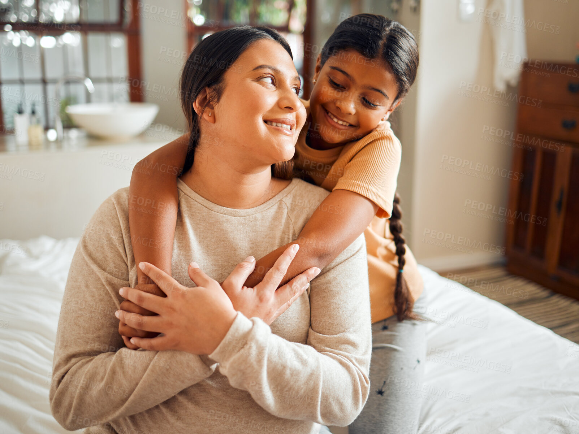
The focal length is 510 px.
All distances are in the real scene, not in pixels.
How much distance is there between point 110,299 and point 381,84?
824mm

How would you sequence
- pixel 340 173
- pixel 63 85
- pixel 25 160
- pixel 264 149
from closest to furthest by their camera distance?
1. pixel 264 149
2. pixel 340 173
3. pixel 25 160
4. pixel 63 85

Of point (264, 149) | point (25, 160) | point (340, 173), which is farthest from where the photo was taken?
point (25, 160)

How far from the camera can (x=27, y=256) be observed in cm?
201

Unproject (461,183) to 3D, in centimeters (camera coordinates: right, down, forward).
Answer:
(114, -22, 337)

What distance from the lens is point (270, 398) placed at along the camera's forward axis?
2.81 feet

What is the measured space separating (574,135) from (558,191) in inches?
13.1

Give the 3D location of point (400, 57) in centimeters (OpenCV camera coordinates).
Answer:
(28, -41, 129)

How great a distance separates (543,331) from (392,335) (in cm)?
55

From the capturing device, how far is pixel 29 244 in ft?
6.98

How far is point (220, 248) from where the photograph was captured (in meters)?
1.04

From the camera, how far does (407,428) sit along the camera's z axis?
1231 mm

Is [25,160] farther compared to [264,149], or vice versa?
[25,160]

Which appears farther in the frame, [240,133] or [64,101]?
[64,101]

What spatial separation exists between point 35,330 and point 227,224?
84 cm

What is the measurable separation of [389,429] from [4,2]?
3.37 m

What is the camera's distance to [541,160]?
3.09 metres

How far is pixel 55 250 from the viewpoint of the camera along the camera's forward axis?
2.07 m

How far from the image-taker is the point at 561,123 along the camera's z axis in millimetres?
2884

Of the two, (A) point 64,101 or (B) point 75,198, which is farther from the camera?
(A) point 64,101

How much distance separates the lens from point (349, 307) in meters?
1.01

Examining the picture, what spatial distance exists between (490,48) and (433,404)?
2606mm

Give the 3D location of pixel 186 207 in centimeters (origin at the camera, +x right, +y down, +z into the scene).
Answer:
(-22, -2, 107)
